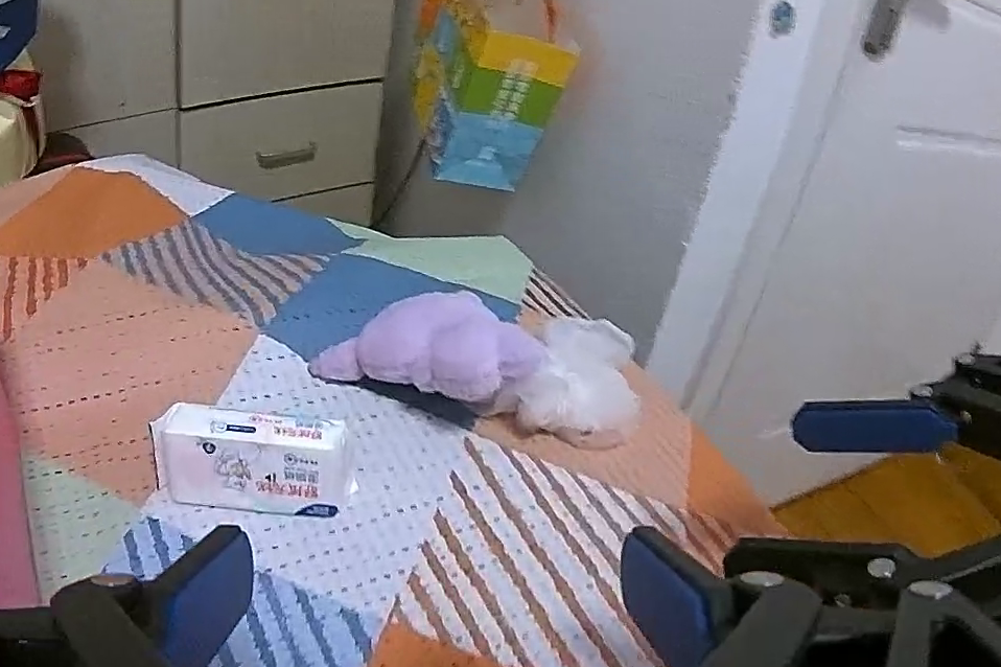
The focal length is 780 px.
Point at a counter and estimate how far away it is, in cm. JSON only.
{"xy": [505, 611], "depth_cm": 32.1}
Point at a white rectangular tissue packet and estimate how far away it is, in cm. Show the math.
Pixel: (258, 461)
Edge pixels: (152, 451), (351, 469)
Apparent span = √((351 - 152)² + (469 - 451)²) = 200 px
True span ≈ 8.8 cm
Depth = focal length · true span / apparent span = 780 · 8.8 / 200 = 34.3 cm
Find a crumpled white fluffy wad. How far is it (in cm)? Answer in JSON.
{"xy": [581, 382], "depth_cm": 39.3}
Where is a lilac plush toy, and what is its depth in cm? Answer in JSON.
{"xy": [437, 350], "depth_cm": 36.1}
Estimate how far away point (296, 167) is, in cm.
123.8
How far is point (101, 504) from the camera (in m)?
0.331
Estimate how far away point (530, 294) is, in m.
0.515
